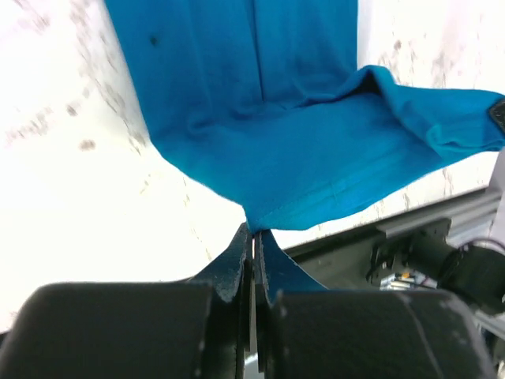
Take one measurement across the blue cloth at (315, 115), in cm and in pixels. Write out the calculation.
Physical size: about 24.7 cm
Edge pixels: (144, 115), (488, 115)
Size in pixels = 488 - 144 = 344 px
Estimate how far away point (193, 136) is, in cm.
24.9
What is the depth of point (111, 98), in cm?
22.1
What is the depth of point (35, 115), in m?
0.201
